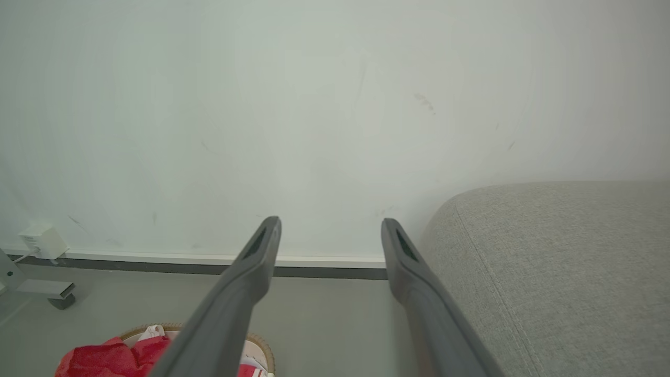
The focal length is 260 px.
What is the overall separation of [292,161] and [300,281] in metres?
0.333

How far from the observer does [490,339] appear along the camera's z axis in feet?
0.692

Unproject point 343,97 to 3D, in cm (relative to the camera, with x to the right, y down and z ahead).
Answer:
(1.9, -19.5, 44.4)

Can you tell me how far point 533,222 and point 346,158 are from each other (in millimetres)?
321

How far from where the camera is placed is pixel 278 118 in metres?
0.477

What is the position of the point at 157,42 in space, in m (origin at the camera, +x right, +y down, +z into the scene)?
(-0.304, -0.290, 0.429)

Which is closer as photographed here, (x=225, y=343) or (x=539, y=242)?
(x=225, y=343)

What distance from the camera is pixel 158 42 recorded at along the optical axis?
0.429m

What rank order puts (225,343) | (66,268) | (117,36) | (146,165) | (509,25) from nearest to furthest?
1. (225,343)
2. (509,25)
3. (117,36)
4. (146,165)
5. (66,268)

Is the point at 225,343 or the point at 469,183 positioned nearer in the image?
the point at 225,343

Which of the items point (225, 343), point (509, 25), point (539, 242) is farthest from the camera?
point (509, 25)

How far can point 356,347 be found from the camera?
0.523 m

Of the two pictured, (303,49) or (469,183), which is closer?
(303,49)

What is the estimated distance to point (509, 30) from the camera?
0.363 meters

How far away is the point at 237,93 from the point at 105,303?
66.9cm

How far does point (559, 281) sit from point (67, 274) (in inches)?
46.13

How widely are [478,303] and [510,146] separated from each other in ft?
1.140

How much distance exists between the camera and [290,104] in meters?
0.461

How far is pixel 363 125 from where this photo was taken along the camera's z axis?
465 millimetres

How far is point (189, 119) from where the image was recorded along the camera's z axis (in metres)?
0.497

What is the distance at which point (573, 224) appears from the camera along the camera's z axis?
251 millimetres

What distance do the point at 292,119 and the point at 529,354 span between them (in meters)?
0.459

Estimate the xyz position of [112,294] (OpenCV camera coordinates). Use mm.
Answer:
(-611, 238, 688)
